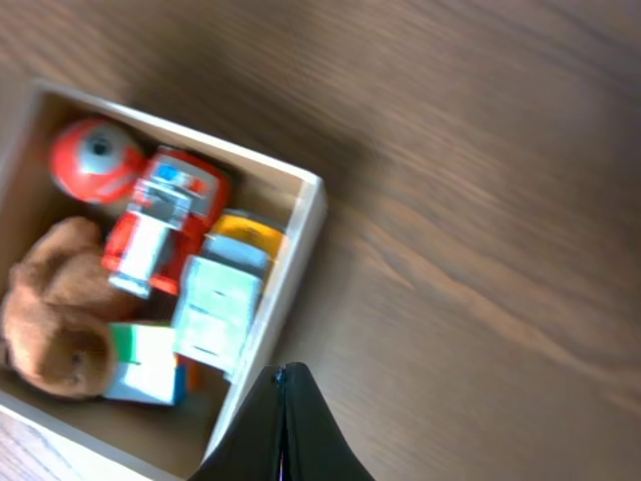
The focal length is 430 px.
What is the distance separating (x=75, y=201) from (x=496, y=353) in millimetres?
330

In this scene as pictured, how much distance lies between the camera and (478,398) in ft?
1.042

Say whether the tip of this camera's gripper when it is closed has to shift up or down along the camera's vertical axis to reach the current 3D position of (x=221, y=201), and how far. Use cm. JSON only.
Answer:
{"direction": "up", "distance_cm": 6.1}

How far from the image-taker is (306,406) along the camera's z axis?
74 millimetres

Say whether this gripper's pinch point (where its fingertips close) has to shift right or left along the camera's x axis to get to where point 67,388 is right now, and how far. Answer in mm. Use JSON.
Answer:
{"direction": "left", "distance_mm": 142}

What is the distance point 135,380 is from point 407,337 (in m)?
0.193

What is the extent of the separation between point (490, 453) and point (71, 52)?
0.460 m

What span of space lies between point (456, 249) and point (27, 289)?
0.953 ft

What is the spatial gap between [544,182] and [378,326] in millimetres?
159

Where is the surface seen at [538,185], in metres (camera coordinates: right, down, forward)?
(0.157, -0.040, 0.327)

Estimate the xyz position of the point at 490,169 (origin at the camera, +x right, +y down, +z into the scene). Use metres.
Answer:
(0.124, -0.052, 0.329)

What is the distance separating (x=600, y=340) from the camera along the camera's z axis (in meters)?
0.316

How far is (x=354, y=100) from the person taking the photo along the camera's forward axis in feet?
1.111

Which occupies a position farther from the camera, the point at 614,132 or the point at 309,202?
the point at 614,132

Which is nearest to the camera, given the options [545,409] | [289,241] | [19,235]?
[289,241]

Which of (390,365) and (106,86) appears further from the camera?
(106,86)

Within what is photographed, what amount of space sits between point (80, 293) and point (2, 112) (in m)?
0.215

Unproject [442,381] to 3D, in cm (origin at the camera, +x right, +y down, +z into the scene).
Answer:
(8.7, 10.1, 32.0)

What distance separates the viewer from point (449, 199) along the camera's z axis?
0.329m

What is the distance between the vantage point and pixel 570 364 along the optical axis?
1.037 feet

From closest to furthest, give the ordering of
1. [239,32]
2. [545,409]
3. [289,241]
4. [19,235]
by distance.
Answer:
1. [289,241]
2. [19,235]
3. [545,409]
4. [239,32]

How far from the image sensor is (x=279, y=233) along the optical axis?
288 millimetres

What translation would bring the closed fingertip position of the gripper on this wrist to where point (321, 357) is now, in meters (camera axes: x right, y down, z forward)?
(0.009, 0.053, 0.231)

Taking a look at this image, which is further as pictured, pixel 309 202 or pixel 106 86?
pixel 106 86

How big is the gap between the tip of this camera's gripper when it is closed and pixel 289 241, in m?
0.140

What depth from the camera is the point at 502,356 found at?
1.046ft

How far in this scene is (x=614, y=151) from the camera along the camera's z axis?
326 millimetres
